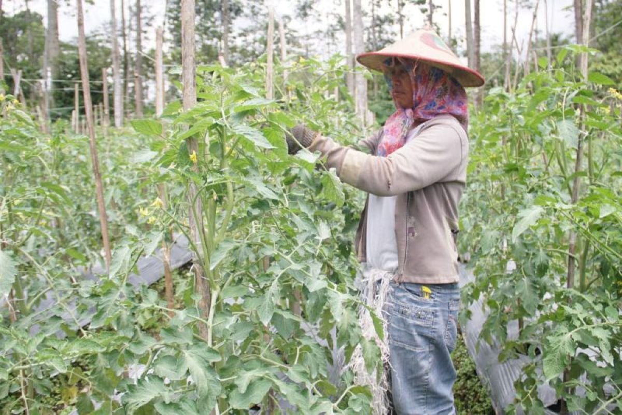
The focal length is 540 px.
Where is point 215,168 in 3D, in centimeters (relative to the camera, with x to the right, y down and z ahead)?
(-26, -11, 147)

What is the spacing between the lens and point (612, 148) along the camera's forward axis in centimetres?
341

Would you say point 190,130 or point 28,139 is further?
point 28,139

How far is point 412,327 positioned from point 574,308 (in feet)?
1.78

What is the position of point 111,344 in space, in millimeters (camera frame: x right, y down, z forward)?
(-463, 318, 1267)

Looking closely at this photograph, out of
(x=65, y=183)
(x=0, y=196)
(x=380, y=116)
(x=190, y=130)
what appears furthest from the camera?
(x=380, y=116)

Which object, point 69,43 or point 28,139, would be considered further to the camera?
point 69,43

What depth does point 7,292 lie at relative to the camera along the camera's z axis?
1.34 meters

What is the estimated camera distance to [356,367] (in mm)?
1893

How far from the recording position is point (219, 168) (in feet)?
4.66

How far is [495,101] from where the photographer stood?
2.57m

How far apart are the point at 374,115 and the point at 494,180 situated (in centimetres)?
742

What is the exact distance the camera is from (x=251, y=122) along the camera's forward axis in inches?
58.9

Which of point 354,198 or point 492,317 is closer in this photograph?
point 492,317

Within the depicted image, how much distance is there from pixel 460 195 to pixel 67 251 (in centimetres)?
142

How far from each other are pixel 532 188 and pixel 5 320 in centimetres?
230

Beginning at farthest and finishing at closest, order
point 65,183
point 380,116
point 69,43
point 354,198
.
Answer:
1. point 69,43
2. point 380,116
3. point 65,183
4. point 354,198

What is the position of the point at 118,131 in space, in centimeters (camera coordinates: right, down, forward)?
(-261, -103, 739)

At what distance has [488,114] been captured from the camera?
335cm

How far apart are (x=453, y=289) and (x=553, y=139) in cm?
100

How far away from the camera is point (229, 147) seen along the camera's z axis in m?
1.54

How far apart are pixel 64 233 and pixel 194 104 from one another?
2628mm

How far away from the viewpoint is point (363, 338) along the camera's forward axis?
4.56ft
